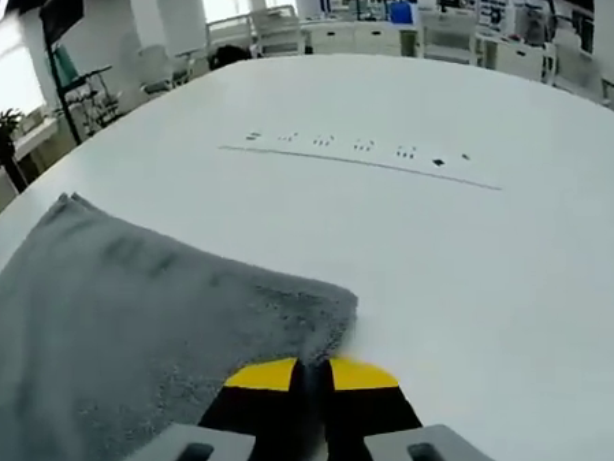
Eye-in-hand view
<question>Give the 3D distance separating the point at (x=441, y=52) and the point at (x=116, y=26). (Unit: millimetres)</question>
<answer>~4569 mm</answer>
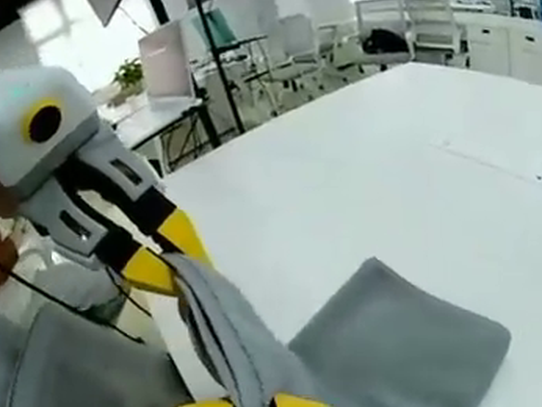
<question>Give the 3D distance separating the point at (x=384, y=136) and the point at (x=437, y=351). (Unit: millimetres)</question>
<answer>~494 mm</answer>
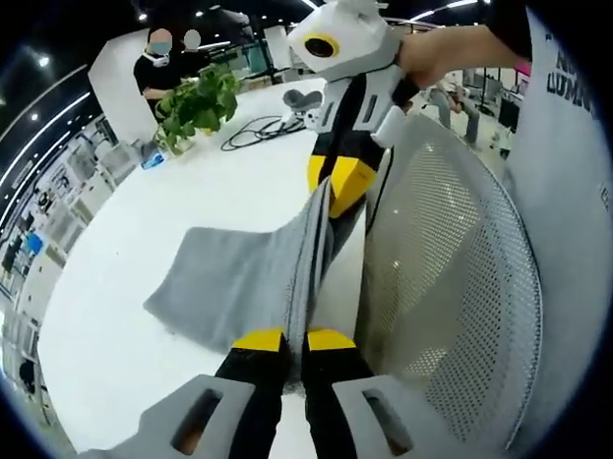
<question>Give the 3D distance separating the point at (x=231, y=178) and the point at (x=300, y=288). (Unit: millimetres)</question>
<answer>~454 mm</answer>
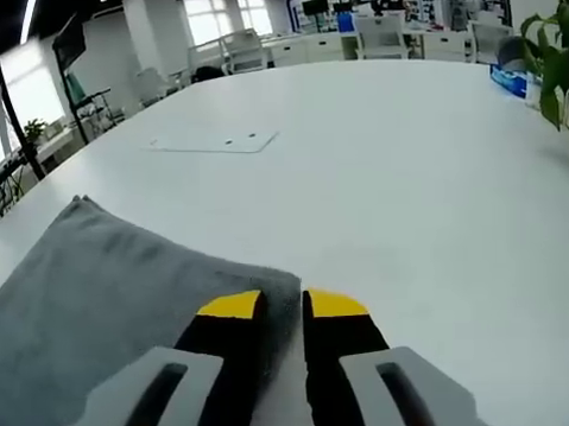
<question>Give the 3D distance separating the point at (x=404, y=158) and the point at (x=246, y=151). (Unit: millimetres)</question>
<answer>~186 mm</answer>
